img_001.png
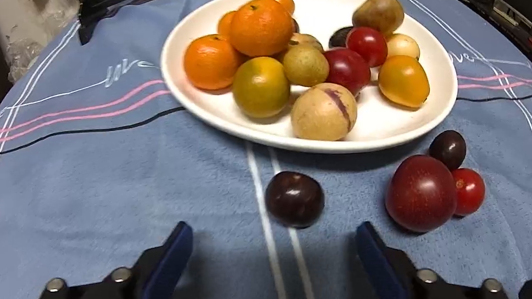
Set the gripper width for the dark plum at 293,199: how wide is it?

around 3.1cm

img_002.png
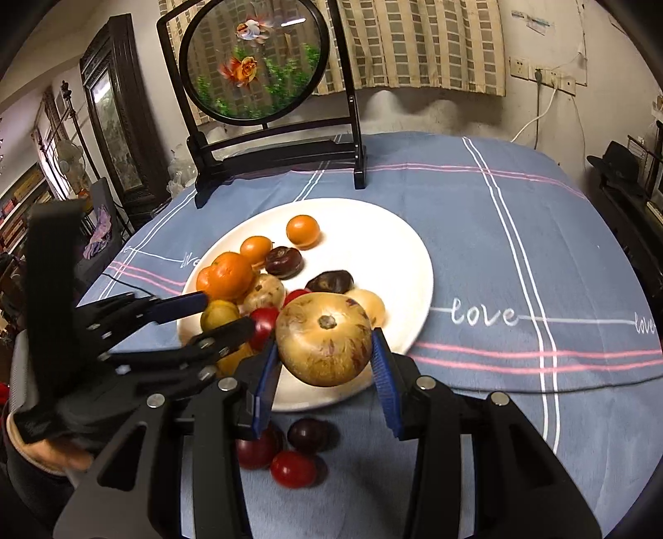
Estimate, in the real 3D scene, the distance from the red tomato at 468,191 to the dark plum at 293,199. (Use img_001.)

around 10.4cm

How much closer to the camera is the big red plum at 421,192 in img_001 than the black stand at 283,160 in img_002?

35.6cm

